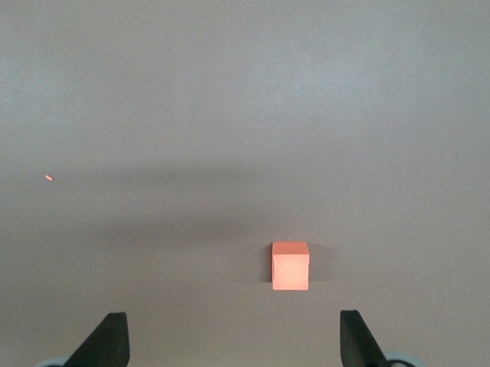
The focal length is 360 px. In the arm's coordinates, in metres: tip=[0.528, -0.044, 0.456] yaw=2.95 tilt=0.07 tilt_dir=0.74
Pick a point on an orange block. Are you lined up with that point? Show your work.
Orange block: pixel (290, 254)
Where the gripper would land: (261, 173)
Gap right in the image ≈ 0.047 m
Gap up in the image ≈ -0.126 m
Image right, in the arm's axes = (cos(yaw), sin(yaw)) = (cos(2.95), sin(2.95)) = (-0.982, 0.190)
Image up, in the arm's axes = (-sin(yaw), cos(yaw)) = (-0.190, -0.982)
Move = gap right · image right + gap up · image up = 0.047 · (-0.982, 0.190) + (-0.126) · (-0.190, -0.982) = (-0.022, 0.133) m
New position = tip + move = (0.528, -0.044) + (-0.022, 0.133) = (0.506, 0.089) m
Distance to move = √((-0.022)² + 0.133²) = 0.135 m
Lined up (within 0.02 m)? 0.135 ≥ 0.02, so no
